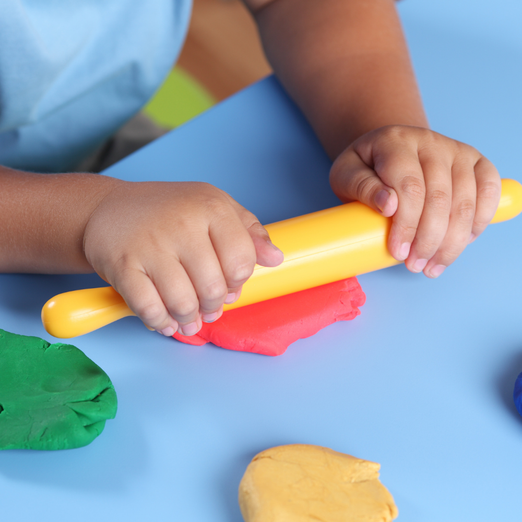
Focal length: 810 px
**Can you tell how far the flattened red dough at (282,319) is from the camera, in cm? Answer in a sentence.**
The flattened red dough at (282,319) has a depth from the camera of 33.2 centimeters.

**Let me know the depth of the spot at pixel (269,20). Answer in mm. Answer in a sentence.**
The spot at pixel (269,20) appears at a camera distance of 473 millimeters.

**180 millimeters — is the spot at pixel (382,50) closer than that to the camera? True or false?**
False

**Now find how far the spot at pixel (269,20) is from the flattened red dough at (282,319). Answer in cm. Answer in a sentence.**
The vector from the flattened red dough at (282,319) to the spot at pixel (269,20) has a length of 21.8 centimeters.

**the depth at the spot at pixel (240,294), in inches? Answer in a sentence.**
The spot at pixel (240,294) appears at a camera distance of 12.7 inches.

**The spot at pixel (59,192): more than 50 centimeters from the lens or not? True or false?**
False

